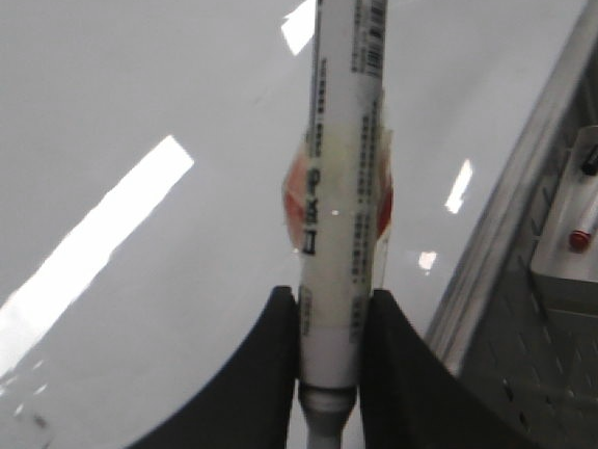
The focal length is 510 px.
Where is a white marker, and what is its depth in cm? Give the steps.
Pixel: (349, 35)
Opposite edges: (305, 199), (376, 203)
Span in the image = sqrt((376 - 305)^2 + (203 - 199)^2) = 71 px
Physical span ≈ 1.5 cm
Distance from the camera = focal length * physical span / span in the image = 510 * 1.5 / 71 = 10.8 cm
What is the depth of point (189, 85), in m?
0.265
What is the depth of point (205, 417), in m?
0.067
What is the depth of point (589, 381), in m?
0.520
